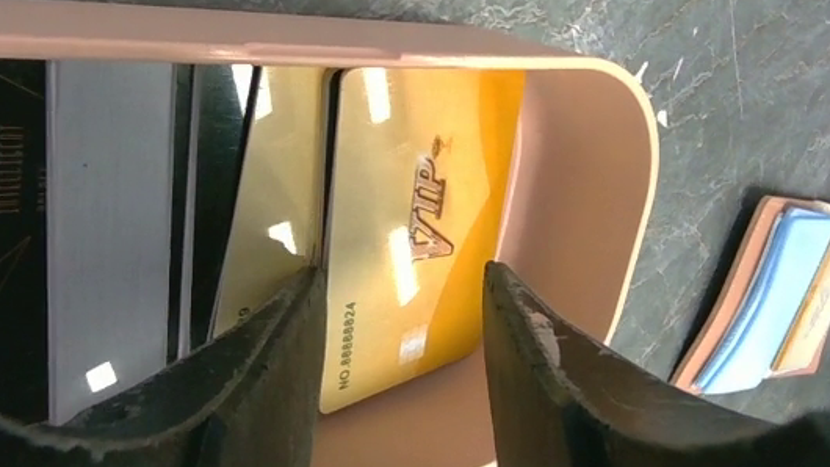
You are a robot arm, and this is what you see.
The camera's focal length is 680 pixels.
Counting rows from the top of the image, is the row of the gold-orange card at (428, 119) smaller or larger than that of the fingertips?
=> smaller
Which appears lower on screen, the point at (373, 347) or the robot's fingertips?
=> the point at (373, 347)
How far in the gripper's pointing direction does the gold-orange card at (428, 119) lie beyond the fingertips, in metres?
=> approx. 0.033 m
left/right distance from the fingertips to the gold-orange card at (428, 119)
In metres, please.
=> 0.007 m right
